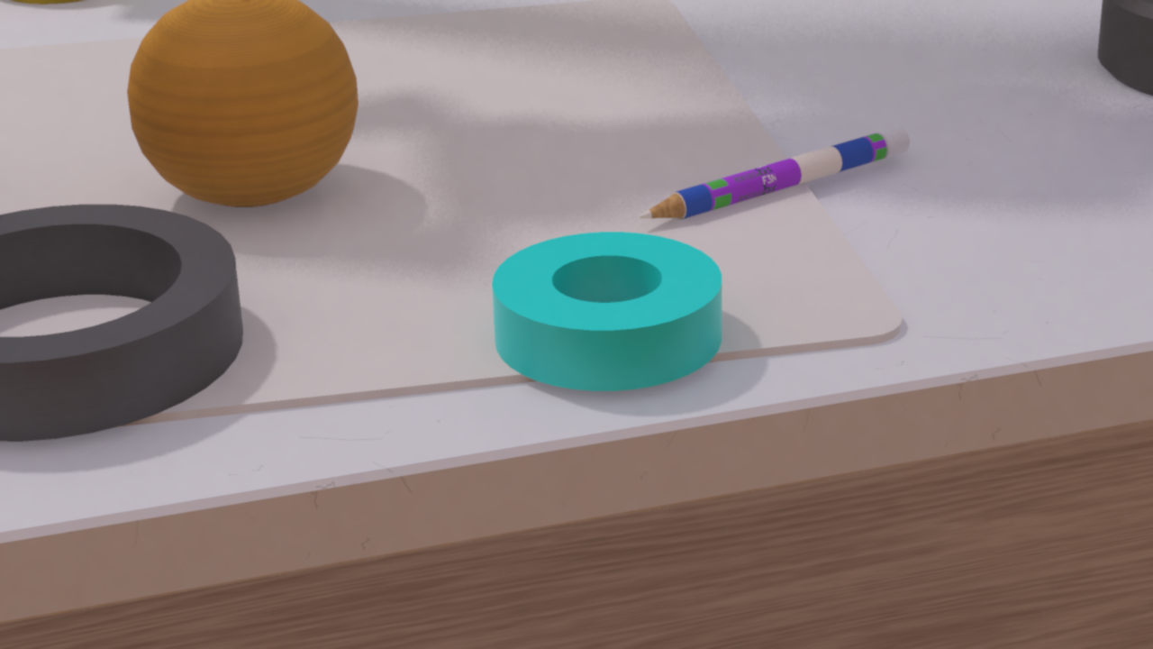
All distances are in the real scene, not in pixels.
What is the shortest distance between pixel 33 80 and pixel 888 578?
0.920 meters

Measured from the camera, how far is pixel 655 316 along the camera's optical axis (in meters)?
0.575

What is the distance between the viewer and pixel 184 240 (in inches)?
24.32

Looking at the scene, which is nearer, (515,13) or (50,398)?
(50,398)

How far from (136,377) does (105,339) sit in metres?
0.013

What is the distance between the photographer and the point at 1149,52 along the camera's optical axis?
76.9 centimetres

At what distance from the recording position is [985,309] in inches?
24.49

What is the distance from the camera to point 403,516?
21.77 inches

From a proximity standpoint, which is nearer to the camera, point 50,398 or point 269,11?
point 50,398

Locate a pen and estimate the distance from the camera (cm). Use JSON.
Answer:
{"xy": [781, 175], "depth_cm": 69.5}

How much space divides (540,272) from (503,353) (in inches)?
1.08

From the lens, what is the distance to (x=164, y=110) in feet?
2.175

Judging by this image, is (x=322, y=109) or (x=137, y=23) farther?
(x=137, y=23)

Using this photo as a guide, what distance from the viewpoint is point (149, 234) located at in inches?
24.55

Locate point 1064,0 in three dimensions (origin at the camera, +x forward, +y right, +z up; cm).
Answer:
(88.5, 20.9, 13.9)

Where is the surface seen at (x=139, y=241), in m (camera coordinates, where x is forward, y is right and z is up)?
(0.627, -0.133, 0.025)

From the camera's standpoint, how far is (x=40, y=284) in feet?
2.090

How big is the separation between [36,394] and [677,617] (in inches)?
40.08
